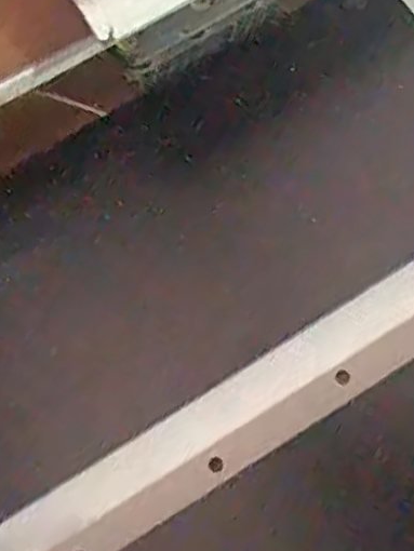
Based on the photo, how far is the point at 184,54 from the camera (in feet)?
1.851

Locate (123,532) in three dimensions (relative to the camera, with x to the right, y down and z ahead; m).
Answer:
(-0.051, 0.155, 0.494)

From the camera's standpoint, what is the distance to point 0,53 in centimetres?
46.2

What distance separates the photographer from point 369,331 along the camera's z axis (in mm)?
512

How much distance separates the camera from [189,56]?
0.564m

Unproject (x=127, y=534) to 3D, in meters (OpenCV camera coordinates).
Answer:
(-0.049, 0.157, 0.493)

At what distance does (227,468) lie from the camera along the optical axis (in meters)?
0.503

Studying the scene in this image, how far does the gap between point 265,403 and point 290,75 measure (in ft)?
0.812

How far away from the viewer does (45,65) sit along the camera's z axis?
446 millimetres

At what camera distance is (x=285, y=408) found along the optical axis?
506 mm

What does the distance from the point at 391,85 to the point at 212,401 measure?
26.6cm

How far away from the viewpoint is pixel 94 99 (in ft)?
1.874

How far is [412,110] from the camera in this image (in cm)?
54.0

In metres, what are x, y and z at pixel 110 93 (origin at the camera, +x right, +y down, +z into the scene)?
(-0.077, -0.145, 0.569)
